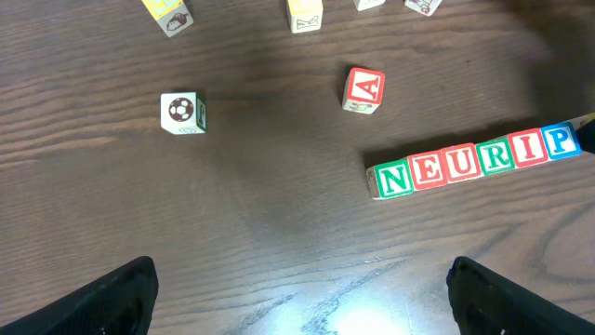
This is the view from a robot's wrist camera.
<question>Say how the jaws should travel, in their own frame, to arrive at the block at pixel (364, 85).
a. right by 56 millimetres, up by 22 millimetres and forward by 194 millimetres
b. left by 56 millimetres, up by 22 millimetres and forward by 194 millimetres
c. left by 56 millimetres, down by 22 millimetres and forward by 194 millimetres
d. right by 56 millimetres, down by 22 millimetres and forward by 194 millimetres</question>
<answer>a.</answer>
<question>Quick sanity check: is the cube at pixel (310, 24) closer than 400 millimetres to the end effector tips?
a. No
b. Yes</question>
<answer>b.</answer>
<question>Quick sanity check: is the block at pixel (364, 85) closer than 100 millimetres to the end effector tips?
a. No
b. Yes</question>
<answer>a.</answer>
